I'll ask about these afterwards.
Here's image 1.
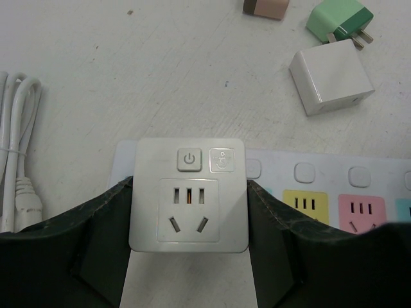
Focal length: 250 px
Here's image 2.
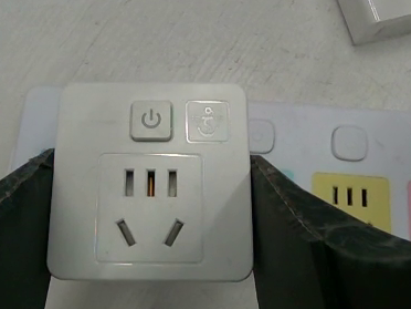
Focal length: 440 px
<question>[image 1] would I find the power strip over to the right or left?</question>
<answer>right</answer>
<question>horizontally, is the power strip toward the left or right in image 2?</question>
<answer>right</answer>
